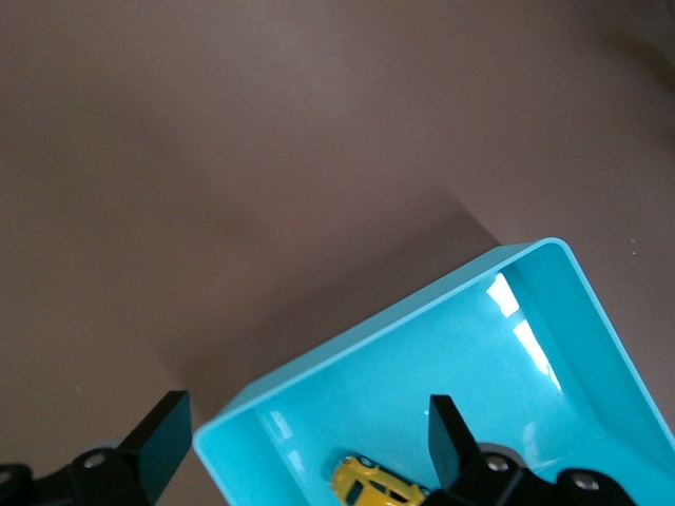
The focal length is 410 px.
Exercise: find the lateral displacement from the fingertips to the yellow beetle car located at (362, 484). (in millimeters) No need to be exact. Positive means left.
-34
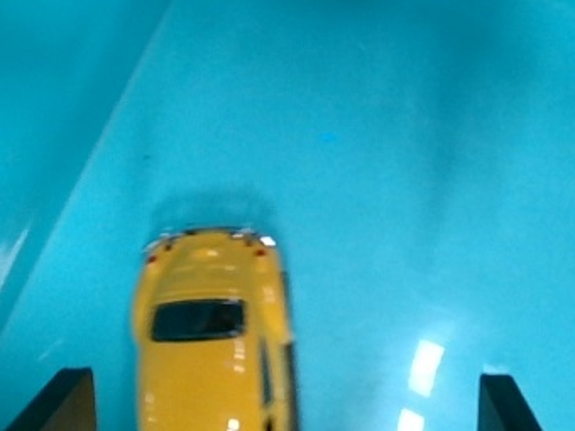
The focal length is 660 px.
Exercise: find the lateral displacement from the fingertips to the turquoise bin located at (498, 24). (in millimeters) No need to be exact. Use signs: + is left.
-64
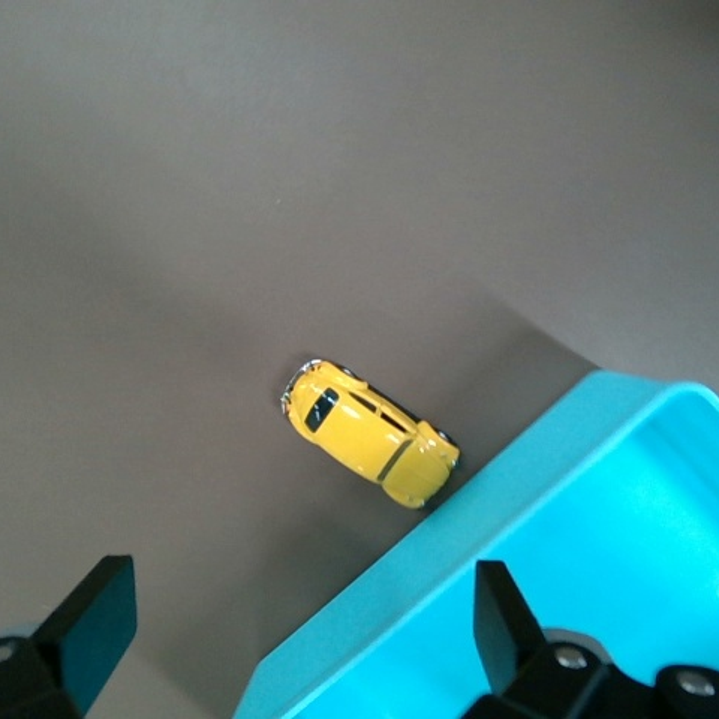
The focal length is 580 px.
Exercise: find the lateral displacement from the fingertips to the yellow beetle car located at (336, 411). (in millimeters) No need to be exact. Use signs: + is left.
-6
